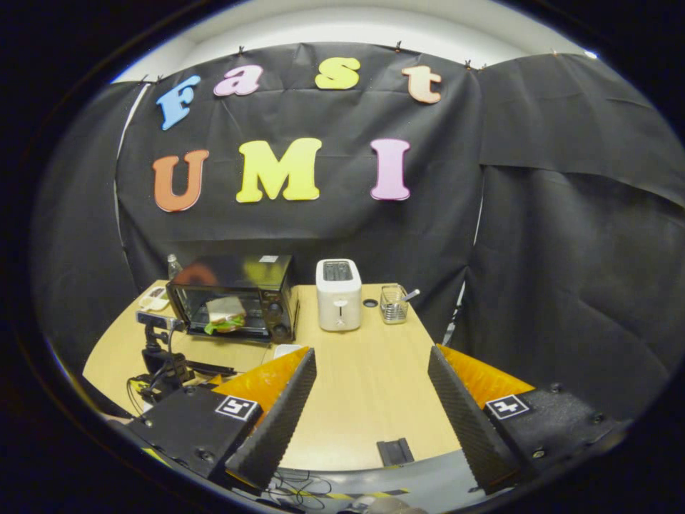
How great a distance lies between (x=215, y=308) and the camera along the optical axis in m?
0.587

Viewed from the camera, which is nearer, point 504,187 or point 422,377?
point 422,377

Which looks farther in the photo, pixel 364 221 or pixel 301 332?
pixel 364 221

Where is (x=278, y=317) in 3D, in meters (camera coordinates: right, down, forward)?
(-0.164, 0.171, 0.545)

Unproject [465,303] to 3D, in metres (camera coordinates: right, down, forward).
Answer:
(0.650, 0.282, 1.063)

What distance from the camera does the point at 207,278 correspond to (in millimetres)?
541

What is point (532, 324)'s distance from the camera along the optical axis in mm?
569

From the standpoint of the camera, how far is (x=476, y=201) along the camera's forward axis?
0.913m

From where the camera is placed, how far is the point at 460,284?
1.090 m

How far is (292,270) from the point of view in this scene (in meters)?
0.728

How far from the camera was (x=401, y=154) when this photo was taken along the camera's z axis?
85.8 centimetres

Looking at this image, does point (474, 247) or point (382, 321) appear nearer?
point (382, 321)

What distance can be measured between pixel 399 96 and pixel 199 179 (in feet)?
3.203

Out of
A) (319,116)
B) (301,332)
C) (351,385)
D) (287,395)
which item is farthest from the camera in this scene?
(319,116)

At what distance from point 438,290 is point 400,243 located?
370 mm

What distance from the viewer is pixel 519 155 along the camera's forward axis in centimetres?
58.4

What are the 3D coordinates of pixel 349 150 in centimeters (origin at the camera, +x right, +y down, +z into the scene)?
(1.9, -50.6, 86.0)

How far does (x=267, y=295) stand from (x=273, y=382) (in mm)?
453

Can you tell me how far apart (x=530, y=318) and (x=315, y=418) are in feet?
2.573

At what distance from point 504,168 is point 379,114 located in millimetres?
592

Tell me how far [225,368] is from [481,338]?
1063 mm

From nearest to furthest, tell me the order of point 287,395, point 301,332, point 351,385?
1. point 287,395
2. point 351,385
3. point 301,332

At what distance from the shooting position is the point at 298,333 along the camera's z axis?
24.99 inches
